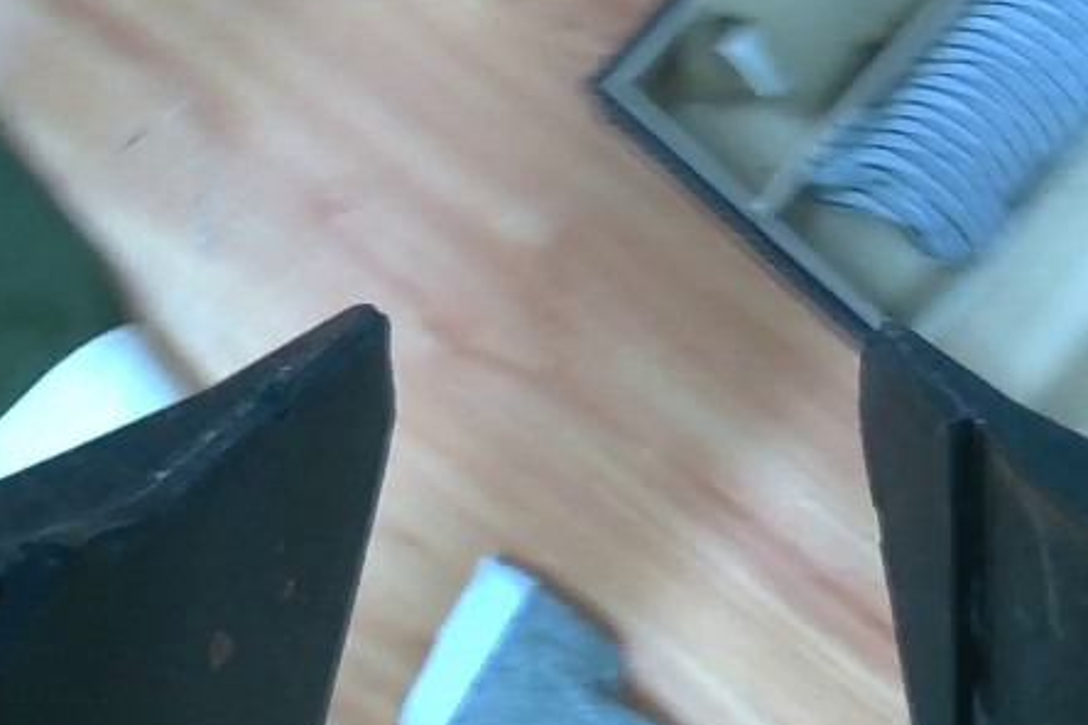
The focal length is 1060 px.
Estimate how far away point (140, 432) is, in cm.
10.1
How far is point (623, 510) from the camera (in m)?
0.354
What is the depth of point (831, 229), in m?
0.354
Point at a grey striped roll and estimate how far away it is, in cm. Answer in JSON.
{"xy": [932, 162], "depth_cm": 30.1}
